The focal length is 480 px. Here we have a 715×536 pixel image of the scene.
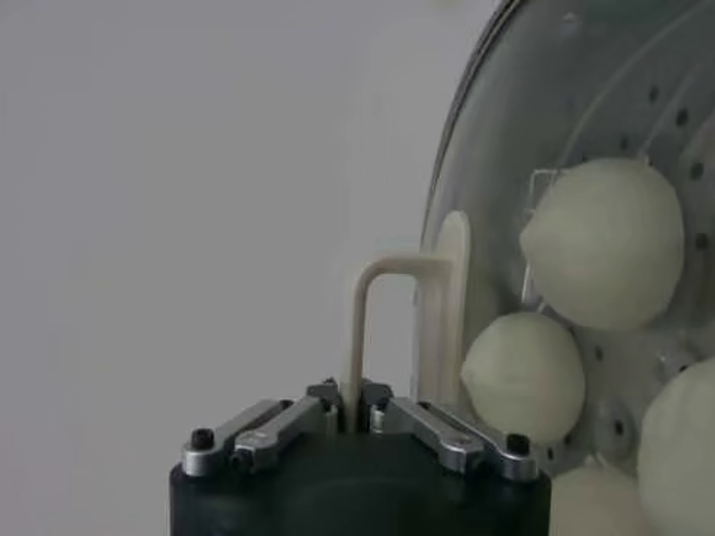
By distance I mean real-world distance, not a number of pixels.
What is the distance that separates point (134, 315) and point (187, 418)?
129 mm

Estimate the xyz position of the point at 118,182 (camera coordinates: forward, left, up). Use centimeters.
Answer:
(51.6, 26.6, 9.5)

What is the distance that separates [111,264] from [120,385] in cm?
13.4

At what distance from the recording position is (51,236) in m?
0.509

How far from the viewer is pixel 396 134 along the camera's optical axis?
1.738ft

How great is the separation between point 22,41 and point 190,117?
205 millimetres

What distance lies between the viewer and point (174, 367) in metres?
0.519

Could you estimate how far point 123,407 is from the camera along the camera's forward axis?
51.4 centimetres

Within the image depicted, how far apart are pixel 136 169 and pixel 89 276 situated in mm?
129

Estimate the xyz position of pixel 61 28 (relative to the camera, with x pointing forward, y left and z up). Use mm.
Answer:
(511, 330, 267)

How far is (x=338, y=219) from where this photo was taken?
1.754ft

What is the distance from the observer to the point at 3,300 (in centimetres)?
50.5

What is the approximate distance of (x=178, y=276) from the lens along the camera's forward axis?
20.48 inches

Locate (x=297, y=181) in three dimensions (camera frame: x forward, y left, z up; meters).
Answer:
(0.531, 0.067, 0.096)

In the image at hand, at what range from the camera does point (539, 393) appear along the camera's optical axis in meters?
0.270

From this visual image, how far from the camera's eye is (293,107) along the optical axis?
0.526 meters

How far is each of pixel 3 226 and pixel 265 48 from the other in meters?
0.351

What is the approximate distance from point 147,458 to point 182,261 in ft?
0.728
